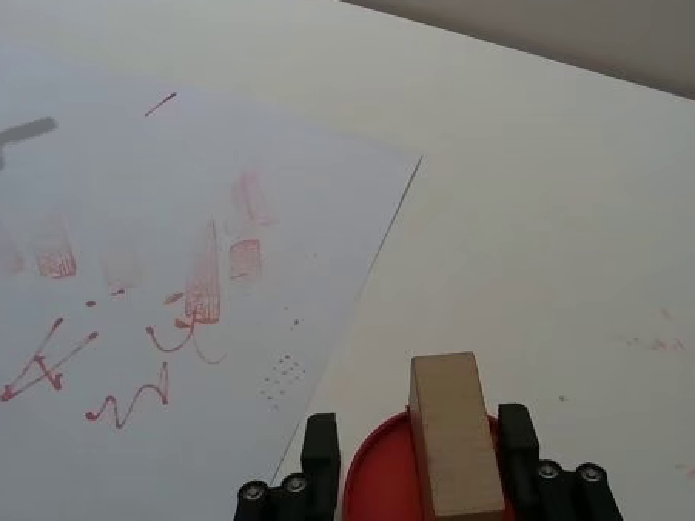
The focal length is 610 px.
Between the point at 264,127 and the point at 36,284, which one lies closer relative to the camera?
the point at 36,284

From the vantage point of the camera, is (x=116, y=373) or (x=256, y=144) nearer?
(x=116, y=373)

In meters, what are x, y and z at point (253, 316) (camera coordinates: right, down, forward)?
(-0.036, 0.022, 0.238)

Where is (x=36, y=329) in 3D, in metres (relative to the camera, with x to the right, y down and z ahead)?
(-0.116, 0.026, 0.237)

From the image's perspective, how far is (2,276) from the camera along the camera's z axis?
0.25 metres

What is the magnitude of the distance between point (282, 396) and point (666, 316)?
155mm

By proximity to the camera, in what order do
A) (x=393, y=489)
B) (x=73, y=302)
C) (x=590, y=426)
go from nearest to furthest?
(x=393, y=489) → (x=590, y=426) → (x=73, y=302)

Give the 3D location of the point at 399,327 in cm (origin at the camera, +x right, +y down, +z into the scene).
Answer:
(2.1, 2.6, 23.4)

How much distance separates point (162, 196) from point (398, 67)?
14.4 centimetres

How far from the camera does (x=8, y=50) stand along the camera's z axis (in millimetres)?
334

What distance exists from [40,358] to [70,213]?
0.07m

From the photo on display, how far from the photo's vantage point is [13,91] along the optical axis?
0.32 metres

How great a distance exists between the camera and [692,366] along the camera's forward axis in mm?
221

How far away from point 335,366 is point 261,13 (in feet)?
0.76

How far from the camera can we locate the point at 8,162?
28.7 centimetres

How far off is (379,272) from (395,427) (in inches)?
2.95

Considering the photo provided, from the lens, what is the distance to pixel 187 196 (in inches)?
10.76

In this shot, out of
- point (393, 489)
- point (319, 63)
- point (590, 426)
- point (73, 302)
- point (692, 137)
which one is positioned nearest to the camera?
point (393, 489)

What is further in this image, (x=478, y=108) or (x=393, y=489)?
(x=478, y=108)

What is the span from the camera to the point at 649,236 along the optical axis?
0.26m

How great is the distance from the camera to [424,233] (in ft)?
0.85

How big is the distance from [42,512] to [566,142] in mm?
263

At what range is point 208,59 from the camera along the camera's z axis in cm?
33.1
